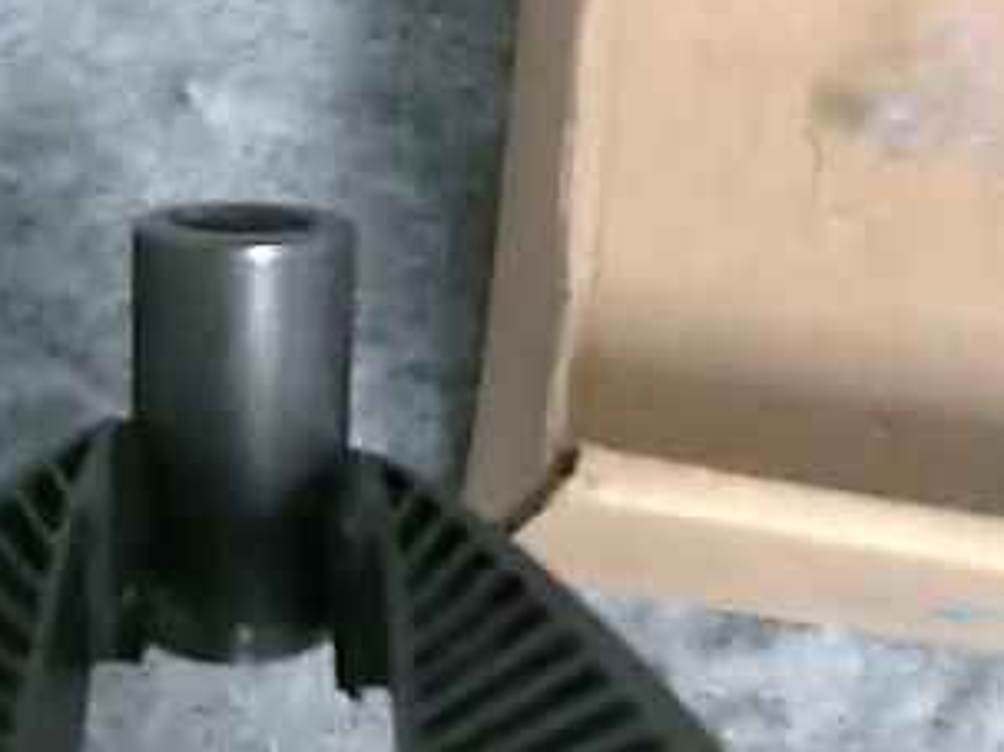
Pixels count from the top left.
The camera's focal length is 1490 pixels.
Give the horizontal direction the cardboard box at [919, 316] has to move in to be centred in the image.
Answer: Left.
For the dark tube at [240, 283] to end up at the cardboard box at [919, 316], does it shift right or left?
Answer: Right.
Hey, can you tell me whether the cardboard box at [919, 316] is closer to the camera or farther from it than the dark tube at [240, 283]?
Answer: Farther.
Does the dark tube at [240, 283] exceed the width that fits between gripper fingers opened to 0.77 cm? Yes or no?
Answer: Yes.
